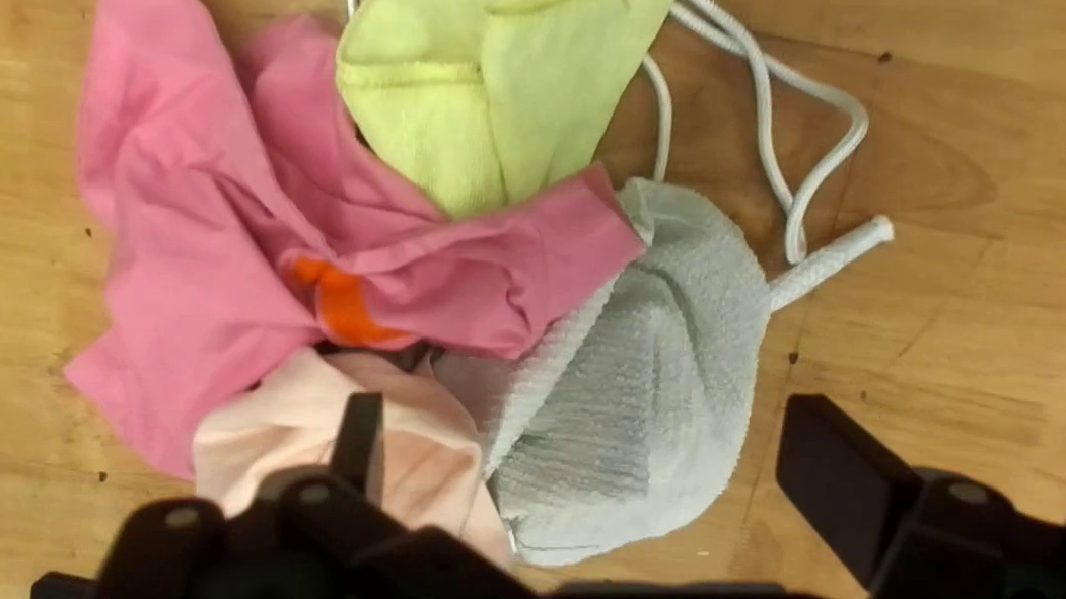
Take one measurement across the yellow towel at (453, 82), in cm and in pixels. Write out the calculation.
True size: about 12.9 cm
Edges: (336, 82), (629, 82)
Apparent size = 629 - 336 = 293 px
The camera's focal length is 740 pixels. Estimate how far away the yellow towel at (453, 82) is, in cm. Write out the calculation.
Distance = focal length * true size / apparent size = 740 * 12.9 / 293 = 32.6 cm
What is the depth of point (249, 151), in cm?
32.0
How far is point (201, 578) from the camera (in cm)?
9.9
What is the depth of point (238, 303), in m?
0.318
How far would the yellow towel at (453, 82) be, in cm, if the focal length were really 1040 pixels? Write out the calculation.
Distance = focal length * true size / apparent size = 1040 * 12.9 / 293 = 45.8 cm
